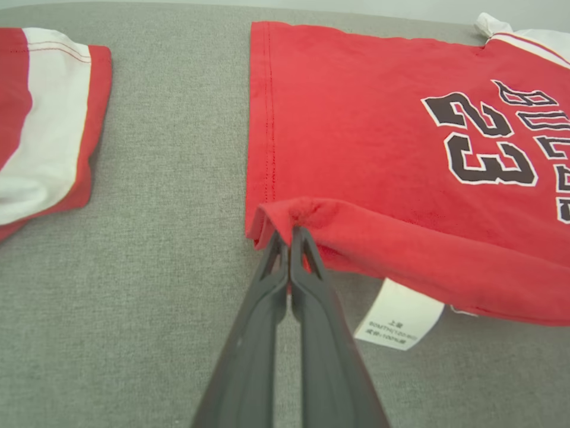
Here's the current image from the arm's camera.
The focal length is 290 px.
In this image, the depth of the white care label near [399, 314] is roughly 4.4 in.
From the lens, the point at [288, 19] is about 12.0 in away.
The camera is separated from the point at [483, 330] by 6.4 in.
The camera depth at the point at [315, 222] is 4.3 in.
